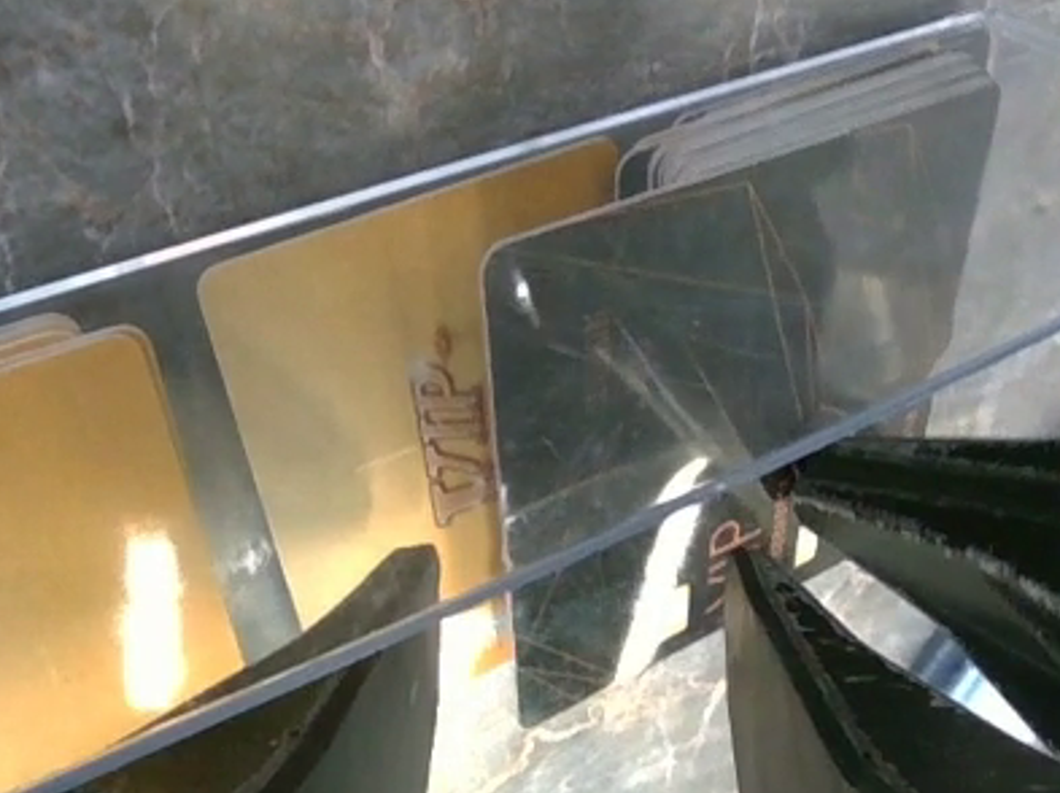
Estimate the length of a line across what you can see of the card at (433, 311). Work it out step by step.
Actual span ≈ 4.2 cm
Edges: (399, 202), (498, 513)
Span in pixels = √((498 − 399)² + (513 − 202)²) = 326 px
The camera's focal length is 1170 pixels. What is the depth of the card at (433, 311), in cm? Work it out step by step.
Distance from the camera = focal length × actual span / span in pixels = 1170 × 4.2 / 326 = 15.1 cm
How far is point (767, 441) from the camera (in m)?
0.16
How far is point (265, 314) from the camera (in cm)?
13.3
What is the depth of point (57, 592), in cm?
13.2
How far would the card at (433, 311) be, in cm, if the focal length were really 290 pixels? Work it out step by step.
Distance from the camera = focal length × actual span / span in pixels = 290 × 4.2 / 326 = 3.7 cm
